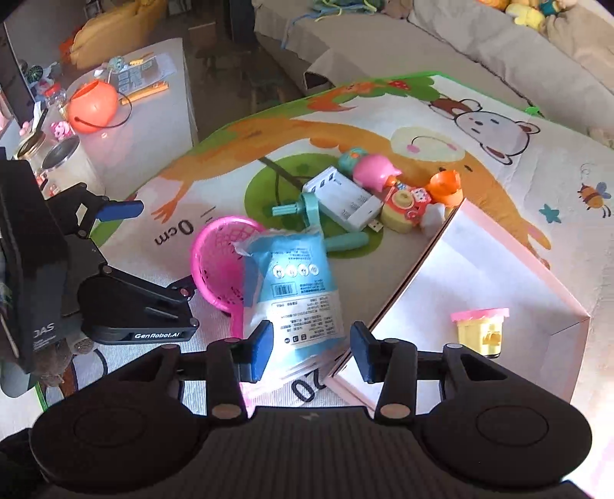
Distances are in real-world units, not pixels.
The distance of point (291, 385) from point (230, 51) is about 1597 mm.
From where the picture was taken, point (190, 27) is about 1445 mm away.
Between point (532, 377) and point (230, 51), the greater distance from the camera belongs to point (230, 51).
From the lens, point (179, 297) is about 192 mm away.
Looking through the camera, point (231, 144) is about 412 mm away.
